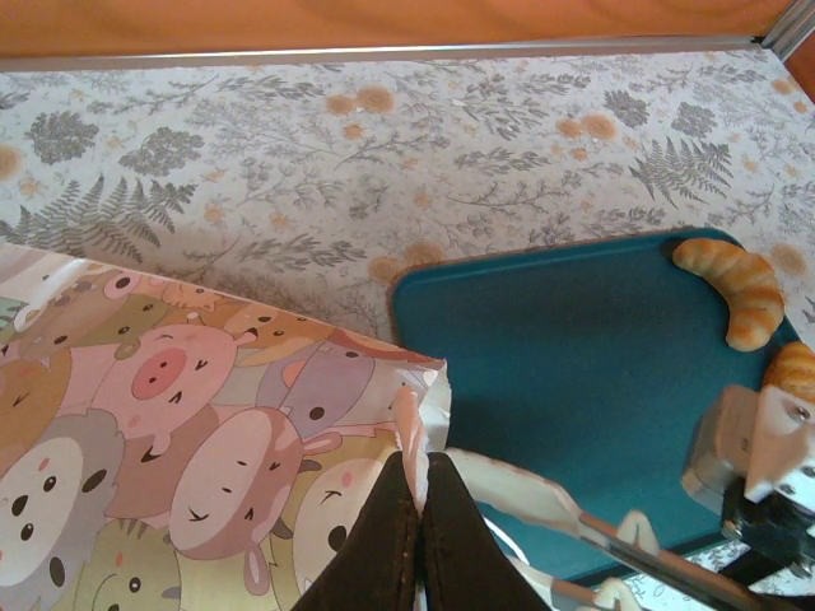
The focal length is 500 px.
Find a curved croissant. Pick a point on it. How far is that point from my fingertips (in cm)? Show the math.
Where the fingertips would meet: pixel (417, 475), depth ≈ 9.6 cm
Curved croissant: pixel (736, 290), depth ≈ 46.5 cm
Forward = object depth - fingertip depth = 46.5 - 9.6 = 36.9 cm
Right of the fingertips ≈ 30.9 cm
Down from the fingertips ≈ -4.6 cm
Distance = sqrt(forward^2 + right^2 + down^2) = sqrt(36.9^2 + 30.9^2 + (-4.6)^2) = 48.3 cm
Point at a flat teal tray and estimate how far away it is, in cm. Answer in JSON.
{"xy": [573, 369], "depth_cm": 42.5}
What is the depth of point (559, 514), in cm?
25.4
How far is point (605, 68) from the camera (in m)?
0.62
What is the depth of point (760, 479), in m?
0.14
